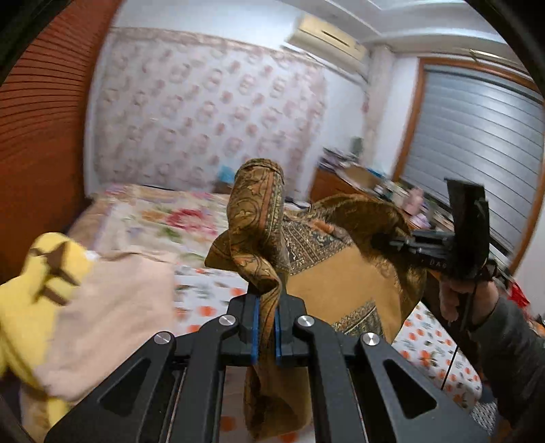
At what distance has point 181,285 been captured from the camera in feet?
0.993

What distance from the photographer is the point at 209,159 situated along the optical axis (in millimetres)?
1831

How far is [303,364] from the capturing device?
71mm

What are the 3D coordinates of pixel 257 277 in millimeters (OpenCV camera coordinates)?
(-5, 24, 103)

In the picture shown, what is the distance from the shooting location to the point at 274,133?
1891 mm

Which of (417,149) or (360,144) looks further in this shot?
(360,144)

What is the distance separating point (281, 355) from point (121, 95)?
2.100 meters

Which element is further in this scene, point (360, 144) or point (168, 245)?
point (360, 144)

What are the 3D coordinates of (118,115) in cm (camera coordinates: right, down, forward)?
(-130.6, -100.2, 129.9)

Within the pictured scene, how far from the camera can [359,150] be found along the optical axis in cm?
201.9

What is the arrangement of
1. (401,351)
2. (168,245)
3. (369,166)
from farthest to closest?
(369,166) > (168,245) > (401,351)

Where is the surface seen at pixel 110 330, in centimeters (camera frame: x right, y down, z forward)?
(-17.8, 11.4, 16.9)

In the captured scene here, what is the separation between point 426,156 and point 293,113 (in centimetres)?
133.4

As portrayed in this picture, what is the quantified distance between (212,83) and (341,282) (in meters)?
1.935

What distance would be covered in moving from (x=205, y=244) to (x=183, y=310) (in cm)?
61.1

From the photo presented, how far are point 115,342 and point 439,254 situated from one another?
1.234 feet

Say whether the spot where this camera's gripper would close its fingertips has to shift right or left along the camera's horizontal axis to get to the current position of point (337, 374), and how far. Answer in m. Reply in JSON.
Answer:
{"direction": "right", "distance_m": 0.023}

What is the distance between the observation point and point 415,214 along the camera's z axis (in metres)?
1.369

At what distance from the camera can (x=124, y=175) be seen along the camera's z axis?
159.0cm

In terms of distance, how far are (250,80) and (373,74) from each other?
1.310 metres

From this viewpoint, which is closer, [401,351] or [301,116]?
[401,351]

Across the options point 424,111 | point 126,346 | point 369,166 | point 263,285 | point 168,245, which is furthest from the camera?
point 369,166

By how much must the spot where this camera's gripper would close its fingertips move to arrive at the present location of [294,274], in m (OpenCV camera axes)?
(0.021, -0.001, 0.029)

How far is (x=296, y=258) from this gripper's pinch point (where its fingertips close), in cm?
4.7

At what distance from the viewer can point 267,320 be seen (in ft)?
0.303

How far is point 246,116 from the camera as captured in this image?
1.736 meters

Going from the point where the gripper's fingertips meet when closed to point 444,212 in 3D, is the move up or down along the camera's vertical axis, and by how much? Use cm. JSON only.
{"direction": "up", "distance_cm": 17.9}
